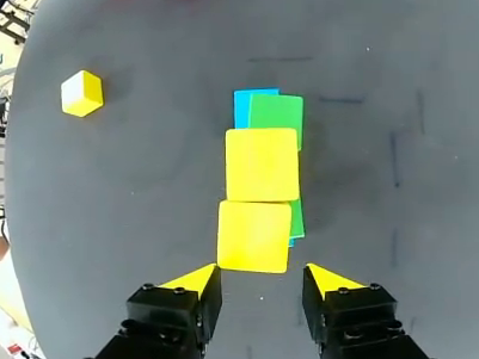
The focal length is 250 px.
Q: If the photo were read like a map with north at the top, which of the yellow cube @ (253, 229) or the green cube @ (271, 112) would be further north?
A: the green cube
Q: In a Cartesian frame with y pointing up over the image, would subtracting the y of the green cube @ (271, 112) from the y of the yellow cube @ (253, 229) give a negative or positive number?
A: negative
